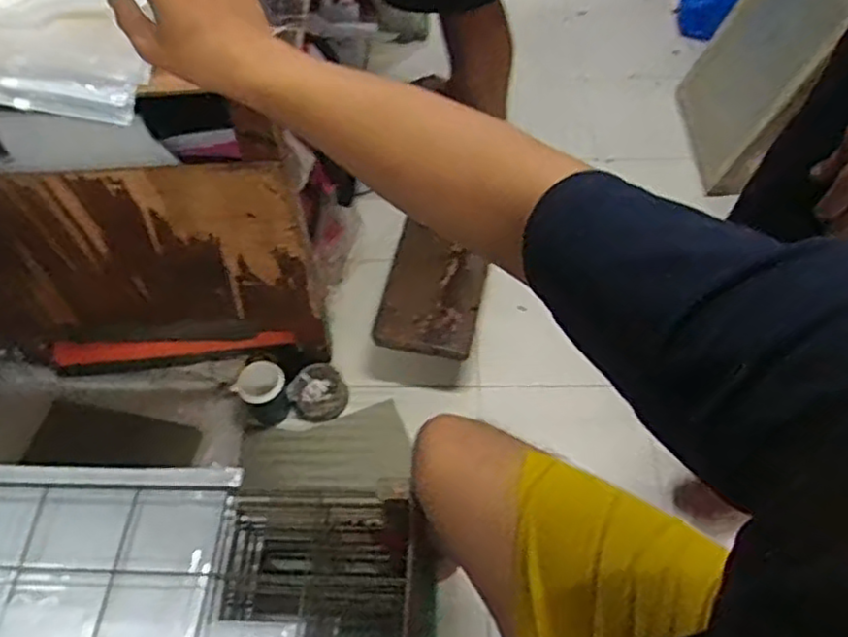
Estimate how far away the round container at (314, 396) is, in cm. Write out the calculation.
Edge pixels: (286, 393), (349, 393)
Real span ≈ 11.8 cm
Span in the image = 349 − 286 = 63 px
Focal length ≈ 690 px
Distance from the camera = focal length × real span ÷ span in the image = 690 × 11.8 ÷ 63 = 129.2 cm
